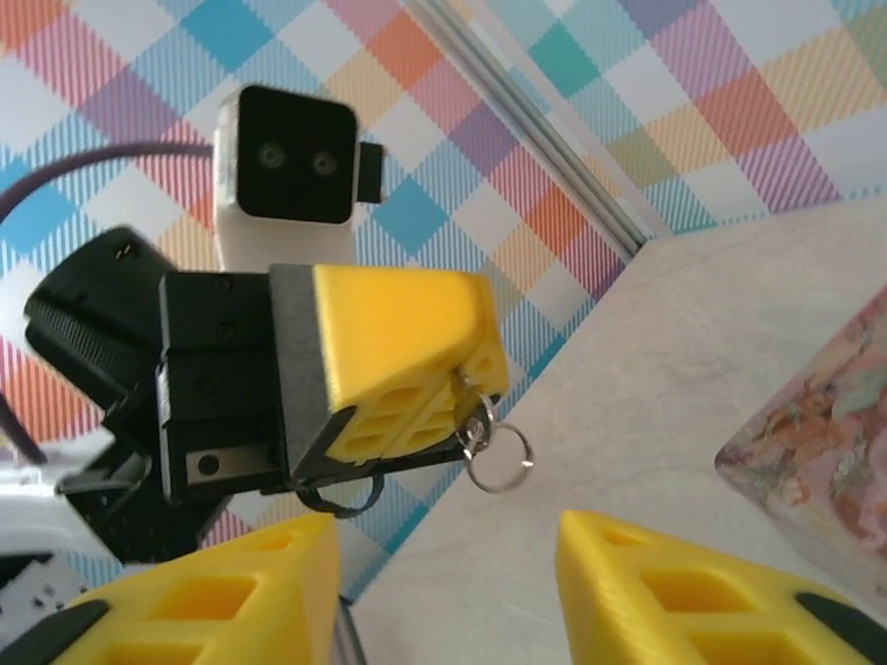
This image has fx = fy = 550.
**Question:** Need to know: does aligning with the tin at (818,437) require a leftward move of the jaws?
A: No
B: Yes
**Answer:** A

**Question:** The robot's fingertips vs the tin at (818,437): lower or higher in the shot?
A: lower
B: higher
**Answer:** A

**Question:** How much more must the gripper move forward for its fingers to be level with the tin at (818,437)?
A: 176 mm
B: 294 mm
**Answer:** A

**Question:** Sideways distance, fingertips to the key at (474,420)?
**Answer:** 7 mm to the right

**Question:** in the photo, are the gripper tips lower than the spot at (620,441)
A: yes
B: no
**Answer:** A

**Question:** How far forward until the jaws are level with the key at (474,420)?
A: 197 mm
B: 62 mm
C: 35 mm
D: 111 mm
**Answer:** C

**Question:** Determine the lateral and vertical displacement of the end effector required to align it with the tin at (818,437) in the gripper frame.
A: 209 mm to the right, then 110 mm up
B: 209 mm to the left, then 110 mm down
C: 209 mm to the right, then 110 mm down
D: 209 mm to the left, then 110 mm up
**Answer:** C

